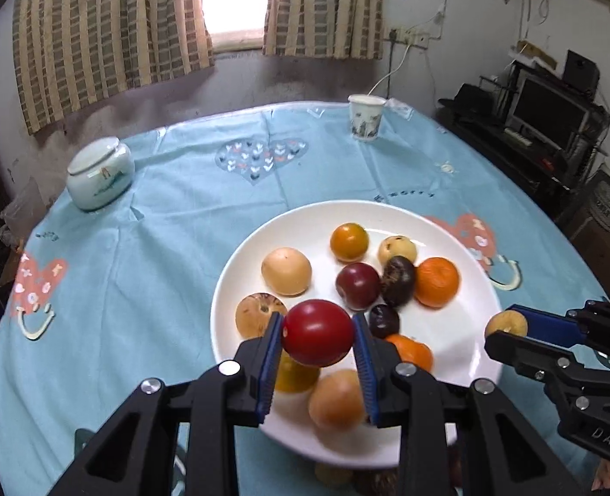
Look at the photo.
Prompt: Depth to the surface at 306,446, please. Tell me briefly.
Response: It's 13.3 cm away.

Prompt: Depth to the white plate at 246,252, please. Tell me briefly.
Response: It's 24.2 cm away.

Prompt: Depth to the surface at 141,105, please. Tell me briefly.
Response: It's 81.1 cm away.

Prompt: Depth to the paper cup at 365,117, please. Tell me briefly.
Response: It's 44.5 cm away.

